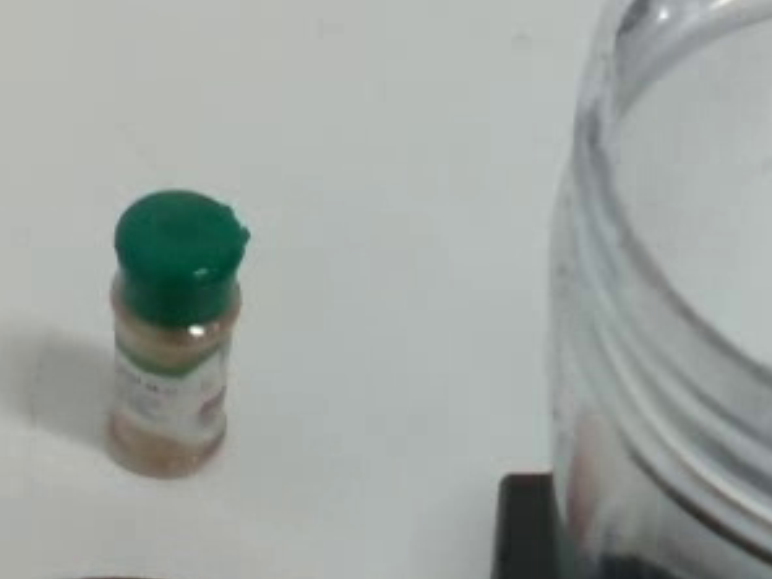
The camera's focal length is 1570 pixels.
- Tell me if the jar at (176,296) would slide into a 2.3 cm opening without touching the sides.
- No
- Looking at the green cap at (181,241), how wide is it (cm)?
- 3.4 cm
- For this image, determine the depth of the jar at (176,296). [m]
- 0.453 m
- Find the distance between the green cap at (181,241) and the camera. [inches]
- 17.8 in
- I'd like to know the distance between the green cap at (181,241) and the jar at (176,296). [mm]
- 16 mm
